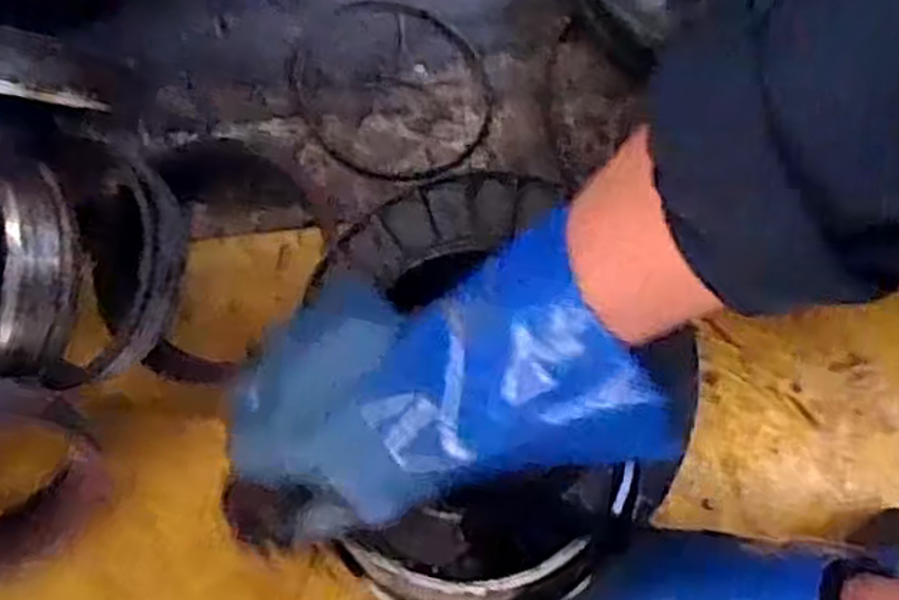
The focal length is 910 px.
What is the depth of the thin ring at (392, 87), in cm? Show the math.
Endpoints: (291, 91), (493, 92)
Actual size: about 16.3 cm
Size in the image = sqrt((493 - 291)^2 + (92 - 91)^2) = 202 px
Distance from the camera = focal length * actual size / size in the image = 910 * 16.3 / 202 = 73.4 cm
